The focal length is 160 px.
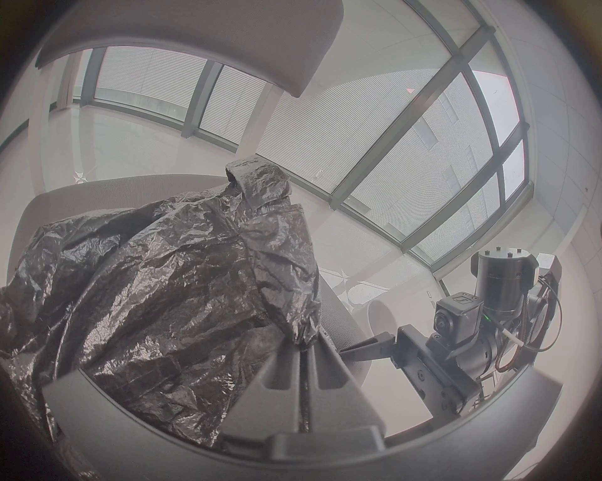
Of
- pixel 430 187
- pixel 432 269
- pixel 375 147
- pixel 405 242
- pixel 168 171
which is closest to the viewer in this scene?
pixel 168 171

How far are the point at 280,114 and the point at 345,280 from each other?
4.264 feet

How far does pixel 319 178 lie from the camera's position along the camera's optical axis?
1.454 metres

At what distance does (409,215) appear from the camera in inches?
69.66

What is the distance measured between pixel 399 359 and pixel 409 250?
8.550ft

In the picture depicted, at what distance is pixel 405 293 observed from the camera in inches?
54.32

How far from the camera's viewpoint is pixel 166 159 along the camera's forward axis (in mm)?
717

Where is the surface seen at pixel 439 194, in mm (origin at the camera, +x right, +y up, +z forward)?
(1687, 578, 1558)

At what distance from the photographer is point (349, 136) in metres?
1.169

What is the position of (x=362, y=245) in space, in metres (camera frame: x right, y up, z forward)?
(0.556, -0.030, 1.423)

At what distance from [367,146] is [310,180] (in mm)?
601

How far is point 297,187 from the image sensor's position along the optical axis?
1.398 meters

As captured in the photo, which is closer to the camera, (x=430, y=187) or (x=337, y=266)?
(x=337, y=266)

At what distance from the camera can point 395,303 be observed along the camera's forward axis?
1.159m

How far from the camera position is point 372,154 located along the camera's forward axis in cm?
121.6

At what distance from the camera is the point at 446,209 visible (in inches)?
66.26

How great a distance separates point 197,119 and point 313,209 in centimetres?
121.8

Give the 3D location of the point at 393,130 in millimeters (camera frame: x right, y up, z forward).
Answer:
(759, 921, 1052)

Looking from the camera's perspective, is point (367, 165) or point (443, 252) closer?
point (367, 165)

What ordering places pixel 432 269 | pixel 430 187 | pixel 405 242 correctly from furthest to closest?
1. pixel 432 269
2. pixel 405 242
3. pixel 430 187

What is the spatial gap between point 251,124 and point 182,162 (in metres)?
0.894

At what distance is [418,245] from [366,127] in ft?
6.440

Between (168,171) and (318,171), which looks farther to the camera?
(318,171)
